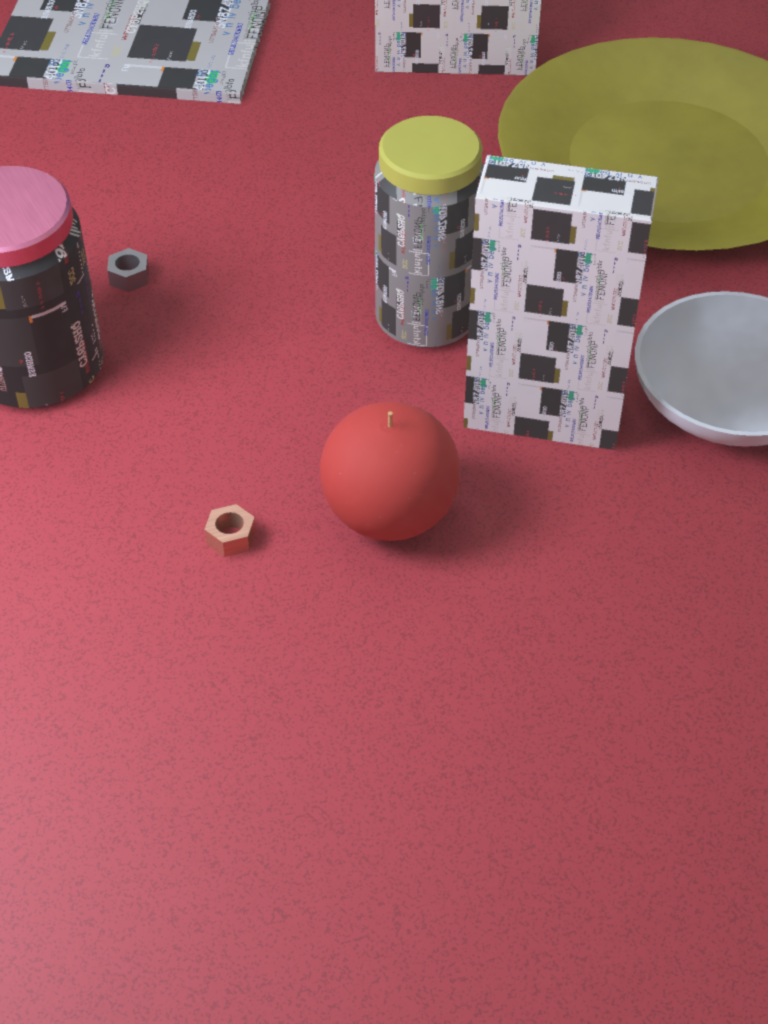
Which is closest to the camera between the box near (554,298) and the plate near (657,130)? Of the box near (554,298) and the plate near (657,130), the one in front from the camera's view is the box.
How much distance separates the camera from the jar near (425,229)? The distance from the camera to the jar near (425,229) comes out to 966 mm.
The nut near (131,264) is how far from the camera? In camera coordinates, the nut near (131,264) has a depth of 1093 mm.
how much behind point (412,869) is point (695,91) How much farther point (695,91) is than point (412,869) from the camera: 417 mm.
Can you measure the jar near (425,229) to the plate near (657,130)? A straight line from the jar near (425,229) to the plate near (657,130) would be 309 mm long.
